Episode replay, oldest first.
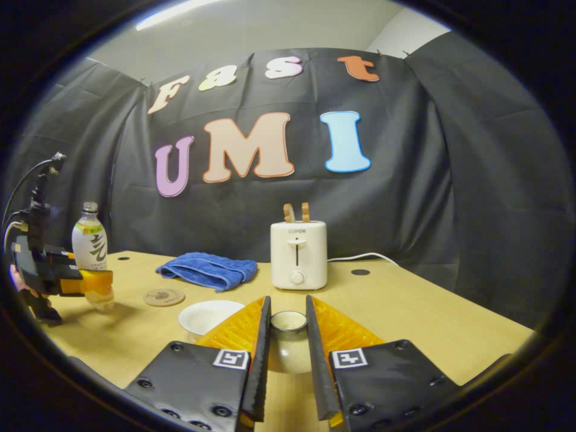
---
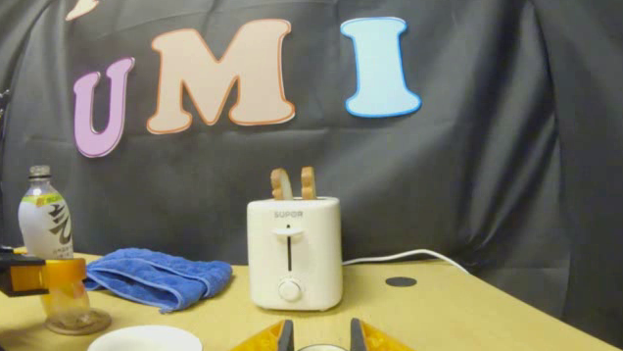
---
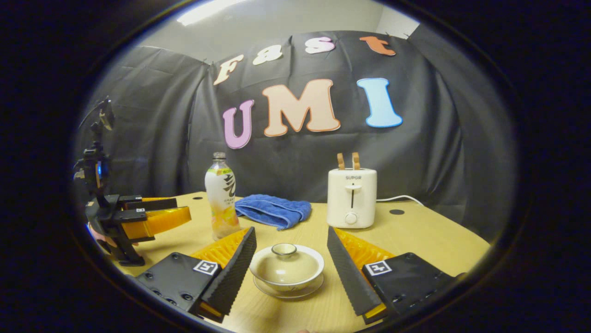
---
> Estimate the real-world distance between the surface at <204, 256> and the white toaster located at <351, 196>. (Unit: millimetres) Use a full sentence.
Measured point to point, the surface at <204, 256> and the white toaster located at <351, 196> are 338 mm apart.
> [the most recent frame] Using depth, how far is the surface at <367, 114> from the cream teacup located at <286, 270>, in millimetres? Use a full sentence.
The surface at <367, 114> and the cream teacup located at <286, 270> are 693 mm apart.
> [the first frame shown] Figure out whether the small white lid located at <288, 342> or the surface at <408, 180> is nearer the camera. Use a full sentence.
Looking at the surface at <408, 180> and the small white lid located at <288, 342>, the camera sits closer to the small white lid located at <288, 342>.
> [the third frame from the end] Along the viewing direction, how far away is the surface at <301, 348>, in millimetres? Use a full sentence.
The camera sees the surface at <301, 348> at a depth of 95 mm.
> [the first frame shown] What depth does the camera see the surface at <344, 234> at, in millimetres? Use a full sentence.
By my estimate, the surface at <344, 234> is 673 mm from the camera.
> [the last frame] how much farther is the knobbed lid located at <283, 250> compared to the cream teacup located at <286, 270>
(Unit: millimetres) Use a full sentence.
Compared with the cream teacup located at <286, 270>, the knobbed lid located at <283, 250> is farther from the lens by 20 mm.
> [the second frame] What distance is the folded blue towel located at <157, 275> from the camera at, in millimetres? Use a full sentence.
By my estimate, the folded blue towel located at <157, 275> is 439 mm from the camera.
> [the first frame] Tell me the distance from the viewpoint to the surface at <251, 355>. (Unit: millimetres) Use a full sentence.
The camera sees the surface at <251, 355> at a depth of 65 mm.
